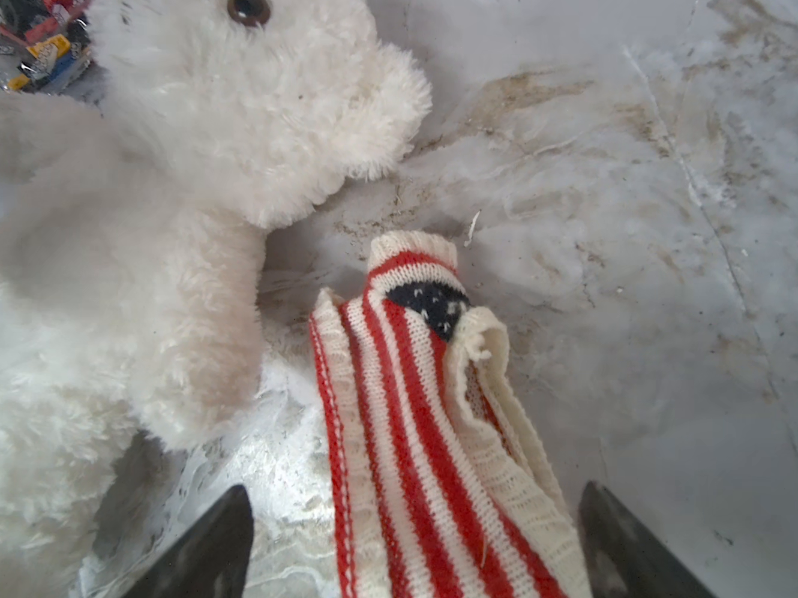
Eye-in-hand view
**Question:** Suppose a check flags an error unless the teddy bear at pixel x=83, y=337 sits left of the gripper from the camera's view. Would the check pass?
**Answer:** Yes

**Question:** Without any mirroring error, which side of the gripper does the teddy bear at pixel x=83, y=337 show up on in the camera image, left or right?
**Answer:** Left

